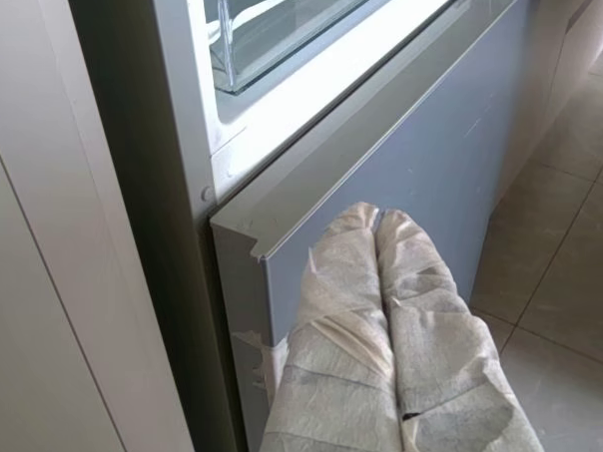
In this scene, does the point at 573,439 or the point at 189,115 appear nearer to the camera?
the point at 189,115

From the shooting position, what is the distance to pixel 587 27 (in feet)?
5.716

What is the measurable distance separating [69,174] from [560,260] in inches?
55.27

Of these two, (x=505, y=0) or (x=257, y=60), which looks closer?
(x=257, y=60)

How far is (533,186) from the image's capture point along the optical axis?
1760 millimetres

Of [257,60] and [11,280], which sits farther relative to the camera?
[257,60]

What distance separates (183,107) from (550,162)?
5.287 feet

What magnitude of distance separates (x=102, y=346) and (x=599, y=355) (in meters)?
1.193

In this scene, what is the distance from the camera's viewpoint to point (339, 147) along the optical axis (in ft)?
1.792

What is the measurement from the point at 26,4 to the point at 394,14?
43.2 centimetres

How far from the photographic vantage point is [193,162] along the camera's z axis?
0.446m

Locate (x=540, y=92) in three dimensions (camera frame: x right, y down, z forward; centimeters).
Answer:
(51.8, -29.2, 144.0)

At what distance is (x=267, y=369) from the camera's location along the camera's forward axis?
0.530 meters

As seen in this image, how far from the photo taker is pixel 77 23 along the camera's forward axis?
38.2cm

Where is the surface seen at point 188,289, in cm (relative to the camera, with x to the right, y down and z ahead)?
(-9.1, 5.0, 51.8)

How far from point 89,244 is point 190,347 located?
190mm

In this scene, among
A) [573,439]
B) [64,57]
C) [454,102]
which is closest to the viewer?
[64,57]

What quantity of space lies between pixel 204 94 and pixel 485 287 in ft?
3.895

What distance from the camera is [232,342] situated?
55.0 cm

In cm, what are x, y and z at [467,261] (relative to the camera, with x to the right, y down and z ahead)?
(26.8, 5.7, 106.6)

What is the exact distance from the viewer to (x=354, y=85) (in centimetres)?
62.7

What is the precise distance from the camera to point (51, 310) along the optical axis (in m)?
0.408

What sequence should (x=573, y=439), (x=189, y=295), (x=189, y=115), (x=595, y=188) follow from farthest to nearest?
(x=595, y=188) > (x=573, y=439) > (x=189, y=295) > (x=189, y=115)
